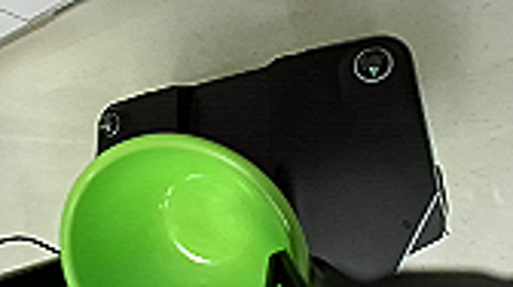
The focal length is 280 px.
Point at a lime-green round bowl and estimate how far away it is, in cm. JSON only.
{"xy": [178, 218], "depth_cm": 17.9}
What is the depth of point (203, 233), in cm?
17.7
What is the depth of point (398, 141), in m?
0.387
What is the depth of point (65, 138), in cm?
110.0
